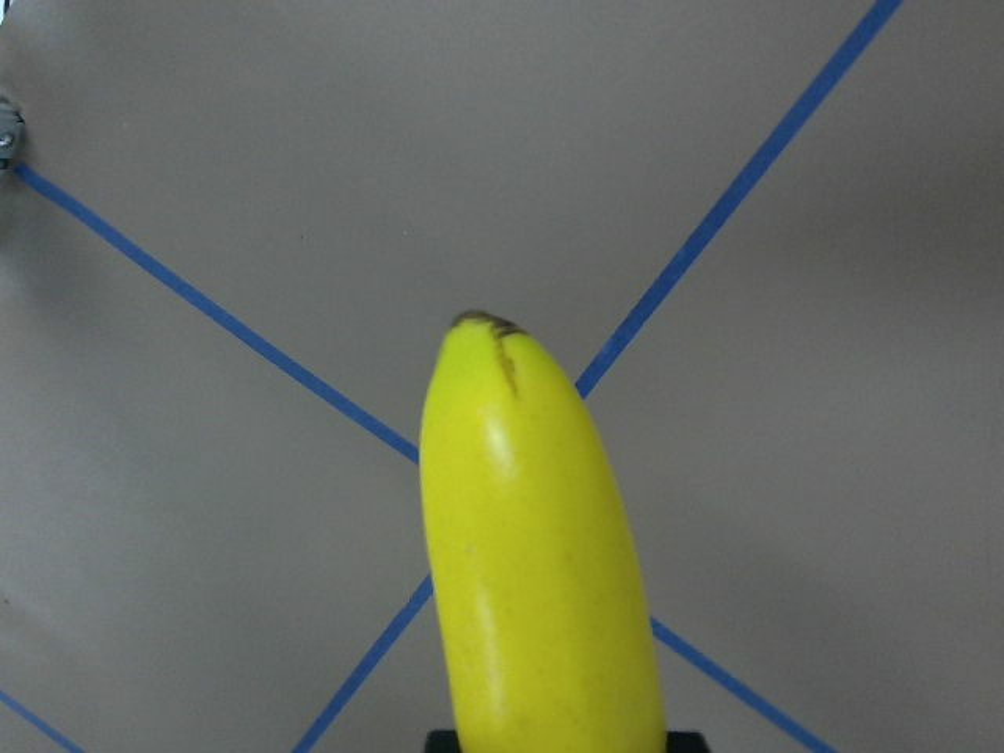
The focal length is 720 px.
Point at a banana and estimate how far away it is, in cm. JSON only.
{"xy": [549, 647], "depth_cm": 12.6}
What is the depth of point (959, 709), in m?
0.421
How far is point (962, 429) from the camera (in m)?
0.382
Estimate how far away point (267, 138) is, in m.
0.417
